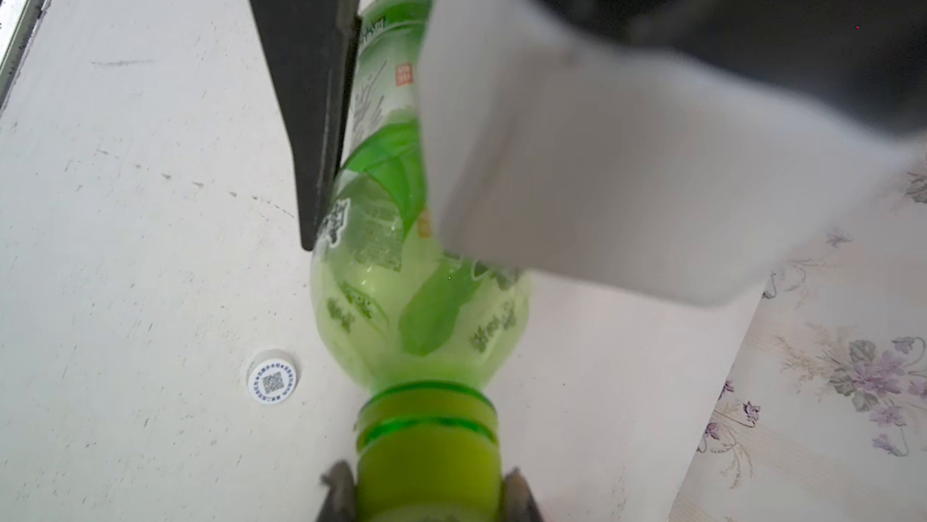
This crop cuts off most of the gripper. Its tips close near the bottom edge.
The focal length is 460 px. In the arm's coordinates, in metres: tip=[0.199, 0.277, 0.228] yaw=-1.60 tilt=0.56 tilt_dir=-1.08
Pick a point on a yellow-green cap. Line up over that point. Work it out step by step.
Yellow-green cap: pixel (426, 498)
Where the gripper would land: (430, 500)
Gap right in the image ≈ -0.006 m
Gap up in the image ≈ 0.010 m
Image right, in the arm's axes = (cos(yaw), sin(yaw)) = (cos(-1.60), sin(-1.60)) = (-0.029, -1.000)
Image up, in the arm's axes = (-sin(yaw), cos(yaw)) = (1.000, -0.029)
Move = gap right × image right + gap up × image up = -0.006 × (-0.029, -1.000) + 0.010 × (1.000, -0.029) = (0.010, 0.006) m
Goal = tip + move = (0.199, 0.277) + (0.010, 0.006) = (0.209, 0.283) m
Length of the move = √(0.010² + 0.006²) = 0.012 m
Lined up before the move (within 0.02 m)? 0.012 < 0.02, so yes
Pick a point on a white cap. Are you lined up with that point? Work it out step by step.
White cap: pixel (272, 381)
Where the gripper would land: (430, 500)
Gap right in the image ≈ 0.004 m
Gap up in the image ≈ -0.080 m (as if seen from straight overhead; perspective puts the point's pixel above the landing spot)
Image right, in the arm's axes = (cos(yaw), sin(yaw)) = (cos(-1.60), sin(-1.60)) = (-0.029, -1.000)
Image up, in the arm's axes = (-sin(yaw), cos(yaw)) = (1.000, -0.029)
Move = gap right × image right + gap up × image up = 0.004 × (-0.029, -1.000) + (-0.080) × (1.000, -0.029) = (-0.080, -0.002) m
Goal = tip + move = (0.199, 0.277) + (-0.080, -0.002) = (0.119, 0.275) m
Length of the move = √((-0.080)² + (-0.002)²) = 0.080 m
Lined up (within 0.02 m)? 0.080 ≥ 0.02, so no
